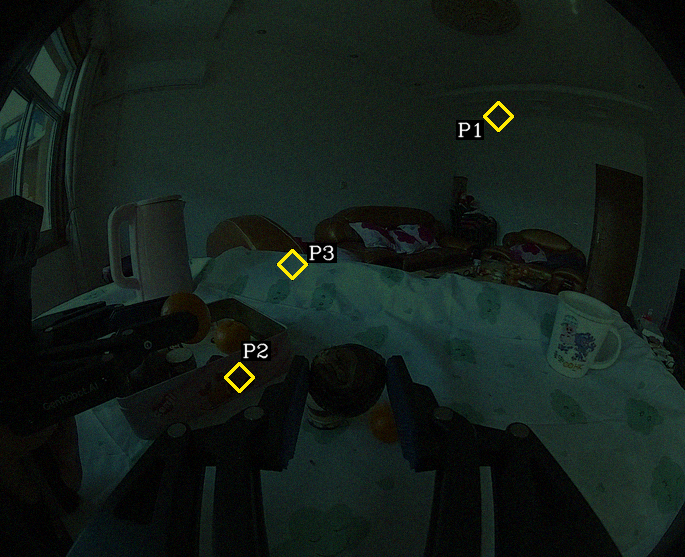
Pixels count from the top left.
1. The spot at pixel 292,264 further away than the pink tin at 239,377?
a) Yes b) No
a
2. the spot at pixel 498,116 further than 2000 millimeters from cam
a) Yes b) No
a
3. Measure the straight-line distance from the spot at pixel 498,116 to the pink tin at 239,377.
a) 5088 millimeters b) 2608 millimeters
a
